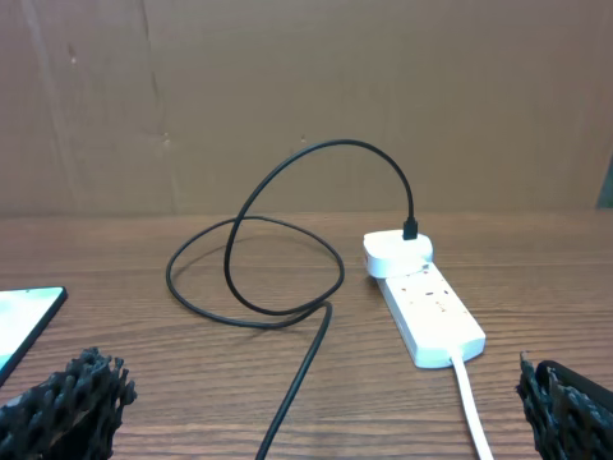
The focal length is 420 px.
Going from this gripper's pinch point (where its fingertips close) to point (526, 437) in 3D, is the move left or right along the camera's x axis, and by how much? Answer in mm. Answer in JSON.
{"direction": "right", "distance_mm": 148}

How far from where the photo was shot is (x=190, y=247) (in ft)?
1.784

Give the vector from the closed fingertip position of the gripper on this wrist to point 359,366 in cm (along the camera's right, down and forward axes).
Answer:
(3.9, 7.9, 25.0)

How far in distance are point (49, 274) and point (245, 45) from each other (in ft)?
1.190

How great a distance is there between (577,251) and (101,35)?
66.6 cm

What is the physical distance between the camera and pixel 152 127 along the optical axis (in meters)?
0.582

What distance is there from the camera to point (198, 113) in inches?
22.58

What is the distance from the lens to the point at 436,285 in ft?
1.328

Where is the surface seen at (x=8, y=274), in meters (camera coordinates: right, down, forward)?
(-0.340, 0.050, 0.491)

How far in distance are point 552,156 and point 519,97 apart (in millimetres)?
109

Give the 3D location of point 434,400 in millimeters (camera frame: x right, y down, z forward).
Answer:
(98, 130, 310)

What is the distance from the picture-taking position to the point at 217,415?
1.001 feet

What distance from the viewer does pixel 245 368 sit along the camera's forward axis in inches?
13.69

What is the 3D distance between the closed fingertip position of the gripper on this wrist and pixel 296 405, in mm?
237

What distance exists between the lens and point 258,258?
1.681ft

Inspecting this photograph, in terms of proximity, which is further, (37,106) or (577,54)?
(37,106)

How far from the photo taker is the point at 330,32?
527mm

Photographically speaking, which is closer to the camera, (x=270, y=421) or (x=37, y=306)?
(x=270, y=421)

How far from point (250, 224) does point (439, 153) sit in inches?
11.56

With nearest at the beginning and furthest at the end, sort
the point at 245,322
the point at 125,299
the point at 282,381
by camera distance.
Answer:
the point at 282,381, the point at 245,322, the point at 125,299

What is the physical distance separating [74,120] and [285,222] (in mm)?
318

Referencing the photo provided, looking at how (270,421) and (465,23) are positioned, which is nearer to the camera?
(270,421)

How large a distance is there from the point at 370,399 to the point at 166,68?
0.473 meters

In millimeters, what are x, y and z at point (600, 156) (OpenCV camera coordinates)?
(444, -111, 594)

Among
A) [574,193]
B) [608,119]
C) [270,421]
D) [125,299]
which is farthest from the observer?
[574,193]

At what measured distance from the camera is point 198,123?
0.580m

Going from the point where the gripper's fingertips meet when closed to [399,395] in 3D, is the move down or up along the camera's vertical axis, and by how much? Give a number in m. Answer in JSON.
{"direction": "down", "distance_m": 0.093}
